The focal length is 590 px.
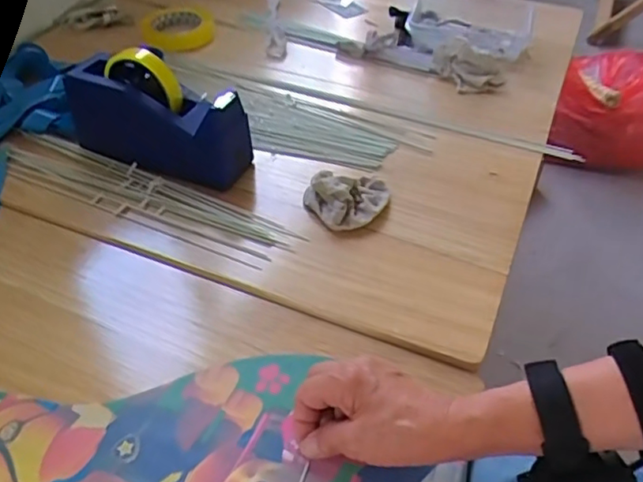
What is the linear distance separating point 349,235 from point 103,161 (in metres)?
0.303

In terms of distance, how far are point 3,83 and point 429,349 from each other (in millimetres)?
652

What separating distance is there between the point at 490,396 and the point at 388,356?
13.8 cm

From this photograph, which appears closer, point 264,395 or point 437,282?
point 264,395

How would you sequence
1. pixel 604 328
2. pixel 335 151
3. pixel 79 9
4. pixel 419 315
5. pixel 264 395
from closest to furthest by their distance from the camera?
1. pixel 264 395
2. pixel 419 315
3. pixel 335 151
4. pixel 79 9
5. pixel 604 328

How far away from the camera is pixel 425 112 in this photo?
0.776 meters

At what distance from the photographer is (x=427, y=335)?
0.521m

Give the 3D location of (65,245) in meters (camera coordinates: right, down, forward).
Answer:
(-0.261, 0.005, 0.604)

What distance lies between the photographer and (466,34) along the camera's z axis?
833mm

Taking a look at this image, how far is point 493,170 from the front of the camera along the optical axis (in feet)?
2.262

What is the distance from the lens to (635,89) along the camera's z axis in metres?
1.325

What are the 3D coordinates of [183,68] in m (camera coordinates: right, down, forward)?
(-0.199, -0.250, 0.855)

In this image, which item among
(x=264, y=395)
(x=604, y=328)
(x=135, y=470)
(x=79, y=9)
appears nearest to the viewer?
(x=135, y=470)

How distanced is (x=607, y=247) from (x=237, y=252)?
1.022m

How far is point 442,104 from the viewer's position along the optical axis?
31.27 inches

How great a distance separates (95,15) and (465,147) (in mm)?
626

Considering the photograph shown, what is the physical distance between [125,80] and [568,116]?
3.557 feet

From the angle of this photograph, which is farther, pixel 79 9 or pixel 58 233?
pixel 79 9

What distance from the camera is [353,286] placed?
22.14 inches

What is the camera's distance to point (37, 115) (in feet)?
2.362

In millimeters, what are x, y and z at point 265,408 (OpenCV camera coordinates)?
(-46, 136, 478)

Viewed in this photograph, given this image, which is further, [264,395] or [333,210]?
[333,210]

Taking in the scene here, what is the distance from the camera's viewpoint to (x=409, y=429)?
0.386m
